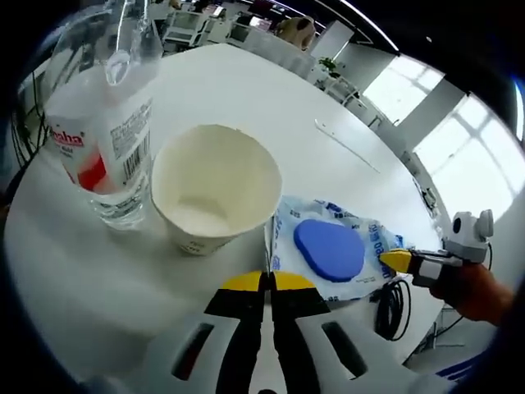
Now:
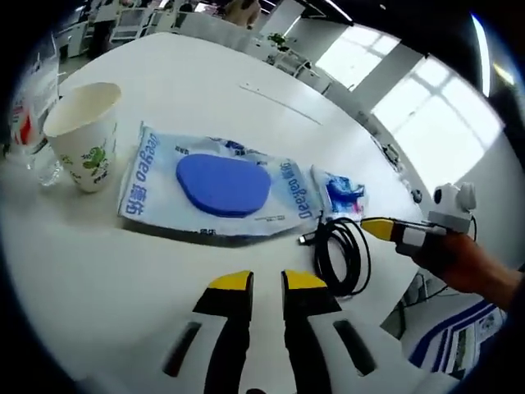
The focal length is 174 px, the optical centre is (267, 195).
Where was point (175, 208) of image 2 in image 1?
hidden
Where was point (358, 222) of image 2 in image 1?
[405, 276]
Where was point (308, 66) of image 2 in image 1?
[356, 95]
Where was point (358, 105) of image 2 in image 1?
[403, 143]
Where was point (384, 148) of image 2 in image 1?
[423, 193]
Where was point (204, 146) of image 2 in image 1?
[311, 209]
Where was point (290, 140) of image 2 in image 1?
[365, 196]
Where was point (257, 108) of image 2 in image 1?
[338, 157]
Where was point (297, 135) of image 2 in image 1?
[369, 190]
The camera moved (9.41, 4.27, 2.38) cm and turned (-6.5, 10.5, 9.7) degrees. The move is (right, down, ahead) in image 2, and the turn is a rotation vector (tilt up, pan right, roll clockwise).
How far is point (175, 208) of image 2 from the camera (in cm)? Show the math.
Match in image 1: hidden, so can't triangulate
Estimated depth ≈ 13.7 cm
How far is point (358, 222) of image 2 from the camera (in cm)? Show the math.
Match in image 1: (405, 276)
Lens distortion: too large to triangulate
Estimated depth ≈ 30.1 cm
